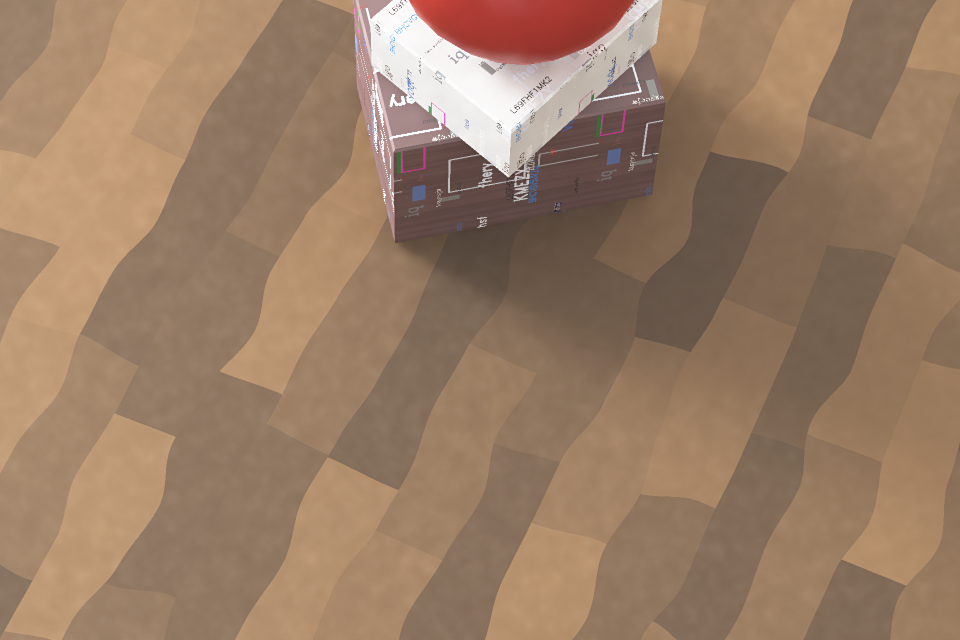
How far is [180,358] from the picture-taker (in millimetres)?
858

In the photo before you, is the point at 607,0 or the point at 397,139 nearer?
the point at 607,0

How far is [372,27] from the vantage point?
0.821 meters

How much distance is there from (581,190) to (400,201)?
0.062 meters

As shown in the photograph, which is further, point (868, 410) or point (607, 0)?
point (868, 410)

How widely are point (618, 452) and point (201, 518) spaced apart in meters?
0.132

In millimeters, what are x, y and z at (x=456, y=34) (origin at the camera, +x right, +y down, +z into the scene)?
(-7, -82, 777)

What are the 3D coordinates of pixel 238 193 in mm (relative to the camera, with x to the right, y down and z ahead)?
(-79, -42, 887)

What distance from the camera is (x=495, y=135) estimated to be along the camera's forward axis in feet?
2.655

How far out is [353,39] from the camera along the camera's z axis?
36.05 inches

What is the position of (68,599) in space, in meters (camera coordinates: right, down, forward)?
(-0.125, 0.085, 0.820)

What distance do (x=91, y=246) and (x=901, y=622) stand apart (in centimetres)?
28.5

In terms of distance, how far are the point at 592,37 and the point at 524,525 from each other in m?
0.156

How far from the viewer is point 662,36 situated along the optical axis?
0.919m

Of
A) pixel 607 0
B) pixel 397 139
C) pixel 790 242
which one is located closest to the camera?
pixel 607 0

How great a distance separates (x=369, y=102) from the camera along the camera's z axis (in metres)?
0.872

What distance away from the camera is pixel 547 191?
2.858 feet

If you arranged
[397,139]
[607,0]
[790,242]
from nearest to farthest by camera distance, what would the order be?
1. [607,0]
2. [397,139]
3. [790,242]

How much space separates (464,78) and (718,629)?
18.4 cm

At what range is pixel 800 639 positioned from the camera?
819 mm

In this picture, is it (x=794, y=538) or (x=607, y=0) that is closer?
(x=607, y=0)

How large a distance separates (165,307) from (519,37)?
167 millimetres

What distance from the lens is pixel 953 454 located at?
0.848 m
